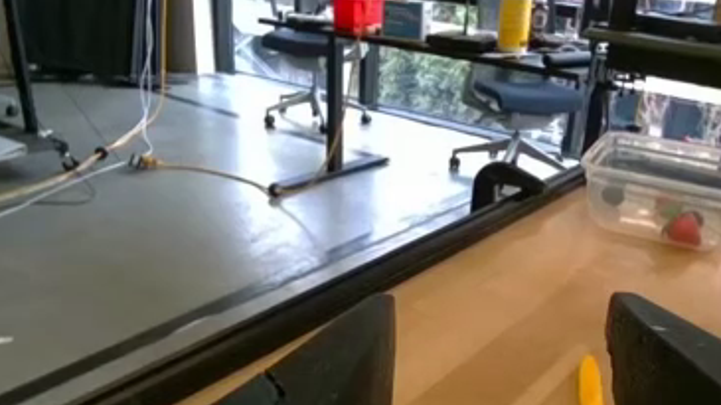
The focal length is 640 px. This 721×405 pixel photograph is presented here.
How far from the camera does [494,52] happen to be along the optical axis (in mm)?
2193

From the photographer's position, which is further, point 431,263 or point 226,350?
point 431,263

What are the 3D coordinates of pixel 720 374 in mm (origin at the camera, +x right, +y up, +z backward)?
(41, -20, -68)

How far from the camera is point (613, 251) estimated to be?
22.82 inches

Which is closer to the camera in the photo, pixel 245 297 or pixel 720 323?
pixel 720 323

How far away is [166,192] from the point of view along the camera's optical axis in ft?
9.917

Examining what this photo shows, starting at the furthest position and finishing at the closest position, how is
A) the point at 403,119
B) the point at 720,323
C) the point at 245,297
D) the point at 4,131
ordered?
1. the point at 403,119
2. the point at 4,131
3. the point at 245,297
4. the point at 720,323

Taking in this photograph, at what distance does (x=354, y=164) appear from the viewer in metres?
3.408

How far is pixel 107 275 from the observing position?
2.299 metres

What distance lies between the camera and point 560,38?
2.404 meters

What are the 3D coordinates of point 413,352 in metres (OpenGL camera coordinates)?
(0.037, -0.101, -0.427)

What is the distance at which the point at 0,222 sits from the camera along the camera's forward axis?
8.777 ft

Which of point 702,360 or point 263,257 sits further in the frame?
point 263,257

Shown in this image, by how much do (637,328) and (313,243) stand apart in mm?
2514

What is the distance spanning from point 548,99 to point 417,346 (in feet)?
8.451

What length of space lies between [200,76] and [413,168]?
2439 millimetres

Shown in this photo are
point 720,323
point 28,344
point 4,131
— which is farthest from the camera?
point 4,131

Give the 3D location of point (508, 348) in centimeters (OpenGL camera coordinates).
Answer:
(10.3, -10.2, -43.3)

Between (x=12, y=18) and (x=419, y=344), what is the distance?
3.298 m

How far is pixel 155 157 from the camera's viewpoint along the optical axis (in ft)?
11.397

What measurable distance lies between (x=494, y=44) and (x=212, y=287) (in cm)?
130.9

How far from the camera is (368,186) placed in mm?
3177

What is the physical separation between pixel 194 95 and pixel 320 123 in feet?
3.772
